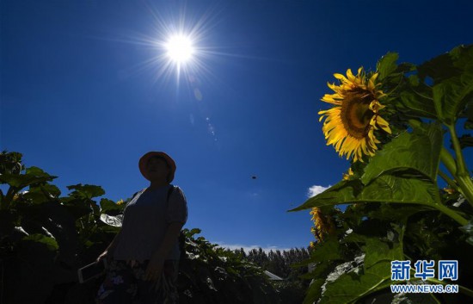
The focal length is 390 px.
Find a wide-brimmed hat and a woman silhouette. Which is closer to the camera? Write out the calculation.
Wide-brimmed hat: pixel (159, 155), depth ≈ 313.9 cm
Woman silhouette: pixel (147, 239), depth ≈ 256.7 cm
Comparison: 256.7 < 313.9
Closer: woman silhouette
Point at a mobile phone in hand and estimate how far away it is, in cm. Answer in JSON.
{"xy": [92, 270], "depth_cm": 249.5}
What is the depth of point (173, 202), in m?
2.629
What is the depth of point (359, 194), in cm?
135.0
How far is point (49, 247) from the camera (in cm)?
212.4
